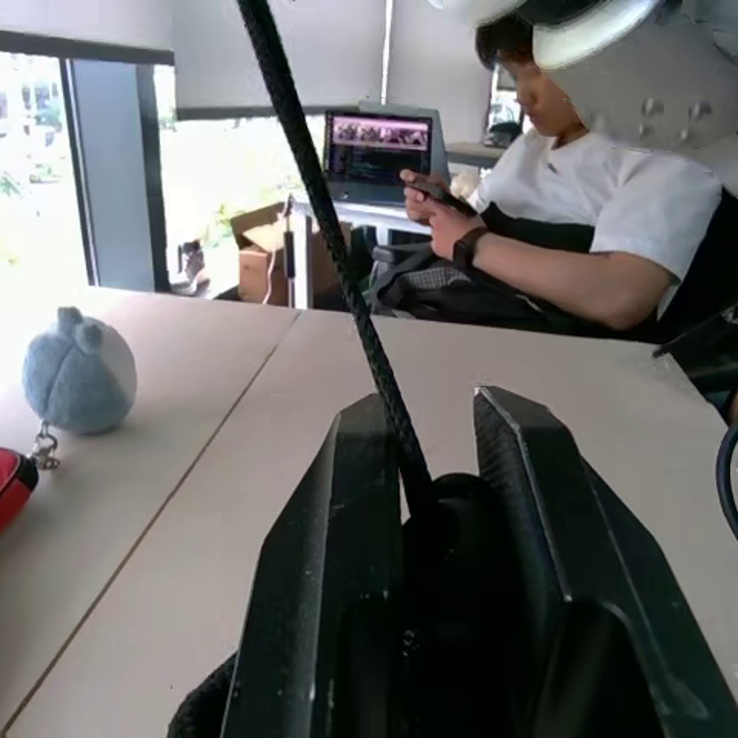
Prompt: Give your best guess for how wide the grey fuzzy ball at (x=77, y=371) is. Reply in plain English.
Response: Maybe 6.9 cm.

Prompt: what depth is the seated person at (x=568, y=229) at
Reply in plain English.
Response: The depth is 87.2 cm.

